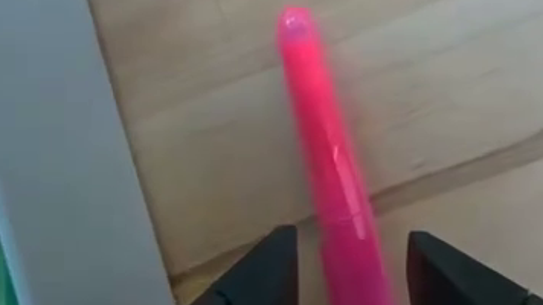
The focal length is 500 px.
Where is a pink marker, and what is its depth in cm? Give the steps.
Location: (336, 183)
Edge pixels: (313, 198), (363, 187)
Span in pixels = sqrt((363 - 313)**2 + (198 - 187)**2) = 51 px
Physical span ~ 1.2 cm
Depth = focal length * physical span / span in pixels = 500 * 1.2 / 51 = 11.8 cm
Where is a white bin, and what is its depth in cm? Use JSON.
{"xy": [34, 115], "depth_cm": 9.3}
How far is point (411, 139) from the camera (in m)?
0.116
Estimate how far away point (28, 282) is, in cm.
7.9
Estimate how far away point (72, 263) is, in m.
0.091
